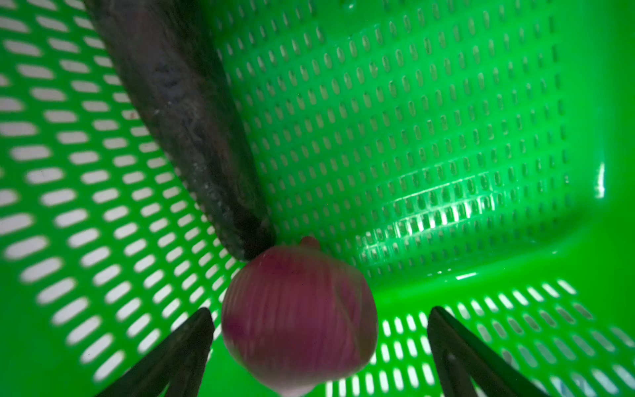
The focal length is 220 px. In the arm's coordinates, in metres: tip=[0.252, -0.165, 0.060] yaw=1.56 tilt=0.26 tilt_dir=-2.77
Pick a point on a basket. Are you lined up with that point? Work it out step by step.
Basket: at (437, 123)
Going straight down, the gripper lands at: (324, 261)
Error right in the image ≈ 0.059 m
Error up in the image ≈ 0.079 m
Image right, in the arm's axes = (cos(yaw), sin(yaw)) = (cos(1.56), sin(1.56)) = (0.011, 1.000)
Image up, in the arm's axes = (-sin(yaw), cos(yaw)) = (-1.000, 0.011)
Move = error right × image right + error up × image up = 0.059 × (0.011, 1.000) + 0.079 × (-1.000, 0.011) = (-0.078, 0.060) m
New position = tip + move = (0.252, -0.165) + (-0.078, 0.060) = (0.174, -0.105) m
Distance to move = √((-0.078)² + 0.060²) = 0.098 m
Lined up (within 0.02 m)? 0.098 ≥ 0.02, so no
